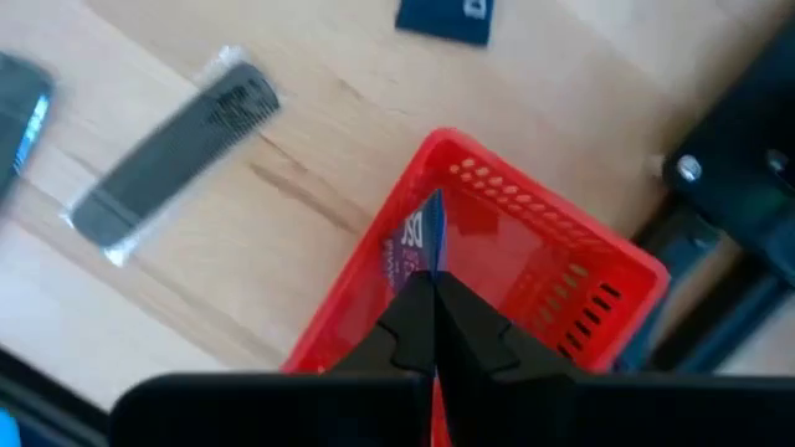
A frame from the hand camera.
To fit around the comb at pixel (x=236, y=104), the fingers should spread 2.9 cm.
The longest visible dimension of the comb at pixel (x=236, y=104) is 12.9 cm.
